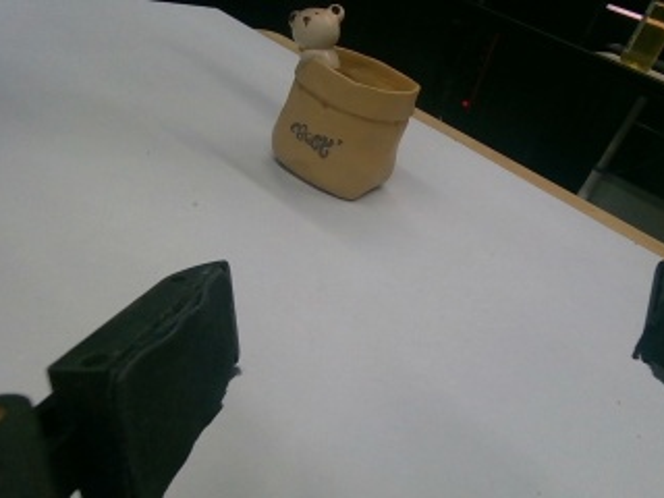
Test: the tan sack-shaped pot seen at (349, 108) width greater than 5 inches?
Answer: nope
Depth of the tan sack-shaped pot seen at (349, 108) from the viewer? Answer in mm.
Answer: 266 millimeters.
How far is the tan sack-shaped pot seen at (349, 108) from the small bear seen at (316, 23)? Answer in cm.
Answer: Around 5.1 centimeters.
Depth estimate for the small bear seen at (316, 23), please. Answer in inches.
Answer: I'd estimate 10.1 inches.
